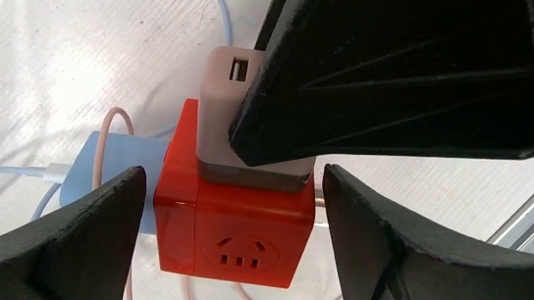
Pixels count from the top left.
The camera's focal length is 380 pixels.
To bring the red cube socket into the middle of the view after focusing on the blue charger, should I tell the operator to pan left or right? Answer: right
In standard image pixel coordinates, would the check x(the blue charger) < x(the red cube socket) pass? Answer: yes
